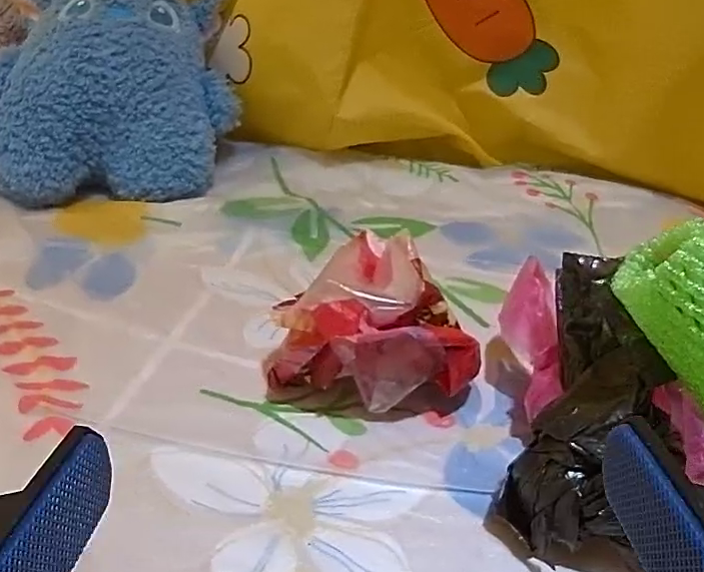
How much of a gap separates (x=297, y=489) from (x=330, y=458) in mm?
22

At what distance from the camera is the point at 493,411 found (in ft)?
0.892

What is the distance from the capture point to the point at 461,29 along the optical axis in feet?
1.571

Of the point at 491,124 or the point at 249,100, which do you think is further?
the point at 491,124

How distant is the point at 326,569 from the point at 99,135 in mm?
315

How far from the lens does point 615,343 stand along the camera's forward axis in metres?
0.204

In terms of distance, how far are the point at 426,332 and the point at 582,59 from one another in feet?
1.174

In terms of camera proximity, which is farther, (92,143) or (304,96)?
(304,96)

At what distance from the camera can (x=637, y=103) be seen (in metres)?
0.452

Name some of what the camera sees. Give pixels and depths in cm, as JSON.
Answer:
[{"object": "blue plush monster", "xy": [105, 105], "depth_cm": 36.9}]

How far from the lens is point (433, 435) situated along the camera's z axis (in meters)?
0.254

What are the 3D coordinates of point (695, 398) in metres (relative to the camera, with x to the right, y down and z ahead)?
(0.108, 0.036, 0.169)

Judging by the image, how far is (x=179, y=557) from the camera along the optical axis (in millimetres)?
185

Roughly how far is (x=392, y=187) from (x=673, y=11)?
0.877 ft

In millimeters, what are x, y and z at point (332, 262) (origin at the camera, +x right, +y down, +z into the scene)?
(-8, -9, 243)

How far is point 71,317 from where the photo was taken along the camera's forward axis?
0.934ft

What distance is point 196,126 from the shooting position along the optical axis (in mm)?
402

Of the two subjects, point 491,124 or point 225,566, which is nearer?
point 225,566
